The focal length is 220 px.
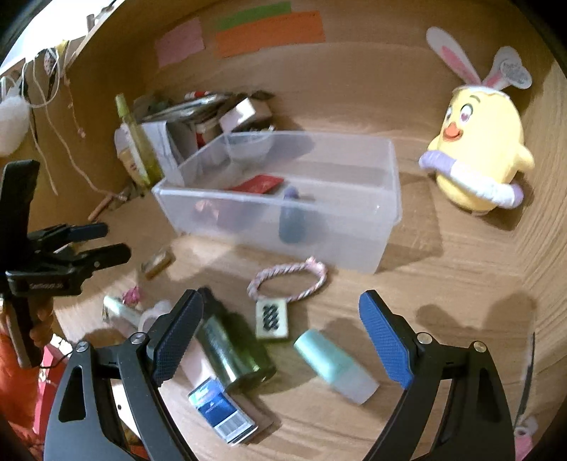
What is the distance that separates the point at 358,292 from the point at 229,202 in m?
0.14

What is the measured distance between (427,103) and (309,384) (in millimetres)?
412

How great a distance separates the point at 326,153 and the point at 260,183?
10.6cm

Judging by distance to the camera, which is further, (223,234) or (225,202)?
(223,234)

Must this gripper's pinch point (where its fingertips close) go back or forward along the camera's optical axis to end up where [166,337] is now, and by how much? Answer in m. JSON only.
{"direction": "back", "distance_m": 0.060}

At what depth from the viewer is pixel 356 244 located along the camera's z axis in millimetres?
175

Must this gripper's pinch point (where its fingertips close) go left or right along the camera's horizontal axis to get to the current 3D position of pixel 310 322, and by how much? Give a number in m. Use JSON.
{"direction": "right", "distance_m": 0.025}

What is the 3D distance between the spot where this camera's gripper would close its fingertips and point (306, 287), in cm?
7.4

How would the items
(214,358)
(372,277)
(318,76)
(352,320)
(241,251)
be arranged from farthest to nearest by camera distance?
(318,76) → (241,251) → (372,277) → (352,320) → (214,358)

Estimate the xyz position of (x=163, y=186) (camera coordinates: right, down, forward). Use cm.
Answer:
(-14.1, -6.0, 23.4)

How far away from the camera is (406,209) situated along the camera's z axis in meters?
0.25

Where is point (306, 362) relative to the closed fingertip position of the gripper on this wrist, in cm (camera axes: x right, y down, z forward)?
(2.0, 6.2, 1.9)

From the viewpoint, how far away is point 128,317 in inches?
6.98

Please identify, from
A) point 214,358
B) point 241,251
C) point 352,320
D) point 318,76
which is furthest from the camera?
point 318,76

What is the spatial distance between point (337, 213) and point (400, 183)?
20.7 cm

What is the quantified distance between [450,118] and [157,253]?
42.9cm

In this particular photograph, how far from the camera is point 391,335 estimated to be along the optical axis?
0.07 meters

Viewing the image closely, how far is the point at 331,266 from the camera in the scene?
0.21 meters

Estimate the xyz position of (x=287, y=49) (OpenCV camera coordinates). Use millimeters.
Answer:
(14, -320, 276)

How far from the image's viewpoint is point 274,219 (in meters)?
0.19

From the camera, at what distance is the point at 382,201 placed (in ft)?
0.87

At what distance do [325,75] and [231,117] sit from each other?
0.18m

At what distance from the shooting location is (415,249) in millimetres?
205

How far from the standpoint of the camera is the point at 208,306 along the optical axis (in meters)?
0.16

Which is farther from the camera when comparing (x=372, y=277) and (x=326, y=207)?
(x=372, y=277)

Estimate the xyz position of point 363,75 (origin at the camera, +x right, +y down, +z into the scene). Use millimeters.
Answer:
(137, -262, 266)

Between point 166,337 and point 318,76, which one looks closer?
point 166,337
